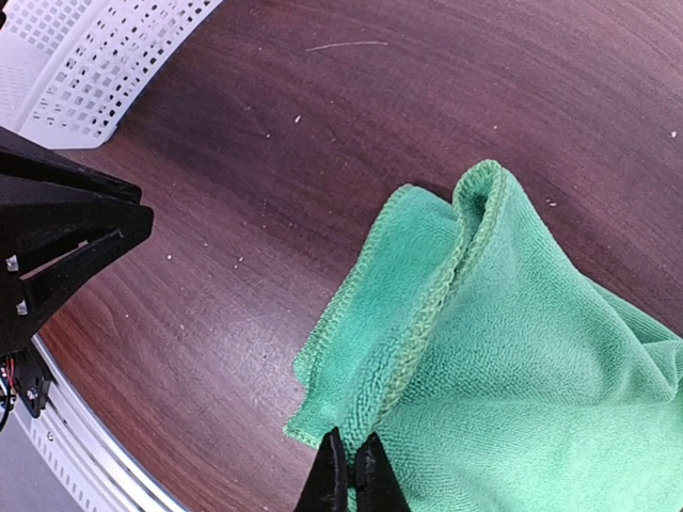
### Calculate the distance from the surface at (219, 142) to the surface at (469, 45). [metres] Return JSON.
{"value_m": 0.177}

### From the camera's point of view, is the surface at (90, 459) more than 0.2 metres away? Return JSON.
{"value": true}

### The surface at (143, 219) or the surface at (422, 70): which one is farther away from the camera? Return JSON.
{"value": "surface at (422, 70)"}

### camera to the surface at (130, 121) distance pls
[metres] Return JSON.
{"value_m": 0.251}

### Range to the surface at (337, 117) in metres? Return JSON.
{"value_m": 0.210}

